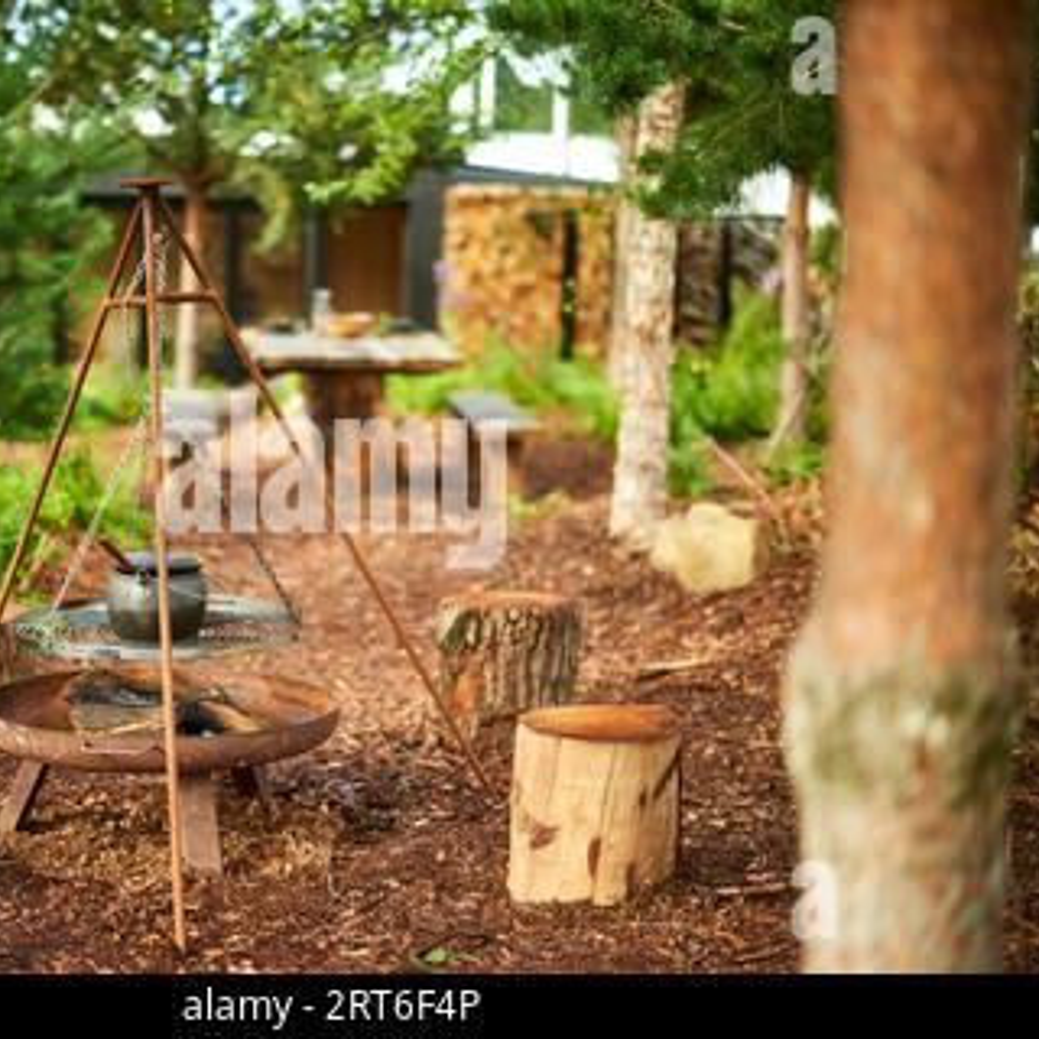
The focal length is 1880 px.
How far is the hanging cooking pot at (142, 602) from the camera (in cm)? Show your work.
Opposite edges: (105, 596), (208, 596)
True size ≈ 33.8 cm
Apparent size = 208 - 105 = 103 px
Distance from the camera = focal length × true size / apparent size = 1880 × 33.8 / 103 = 616.9 cm
